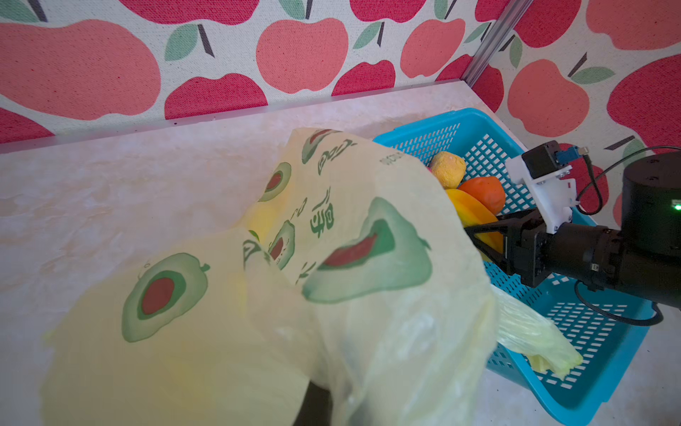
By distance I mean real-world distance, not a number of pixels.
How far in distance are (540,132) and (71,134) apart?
3.223 ft

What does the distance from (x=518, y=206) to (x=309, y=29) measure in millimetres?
471

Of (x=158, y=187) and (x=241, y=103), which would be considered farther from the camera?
(x=241, y=103)

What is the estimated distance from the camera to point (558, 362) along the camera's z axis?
0.735ft

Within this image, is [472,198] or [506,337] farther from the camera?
[472,198]

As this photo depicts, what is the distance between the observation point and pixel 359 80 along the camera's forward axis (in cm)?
56.6

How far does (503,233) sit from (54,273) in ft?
1.766

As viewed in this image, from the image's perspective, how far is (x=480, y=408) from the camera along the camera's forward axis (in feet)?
0.989

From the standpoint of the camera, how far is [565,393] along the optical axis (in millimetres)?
242

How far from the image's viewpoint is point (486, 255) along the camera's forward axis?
1.119ft

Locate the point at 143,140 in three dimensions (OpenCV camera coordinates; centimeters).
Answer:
(-30.6, -10.1, 38.0)

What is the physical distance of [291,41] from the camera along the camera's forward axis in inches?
16.84

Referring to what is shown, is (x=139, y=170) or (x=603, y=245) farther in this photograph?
(x=139, y=170)

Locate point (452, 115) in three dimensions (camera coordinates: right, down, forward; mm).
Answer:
(200, -148, 408)

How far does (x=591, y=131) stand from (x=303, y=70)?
646 mm

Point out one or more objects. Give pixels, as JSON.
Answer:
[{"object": "bag", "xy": [332, 295]}]

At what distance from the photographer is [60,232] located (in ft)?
0.970

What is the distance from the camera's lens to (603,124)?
1.678 ft
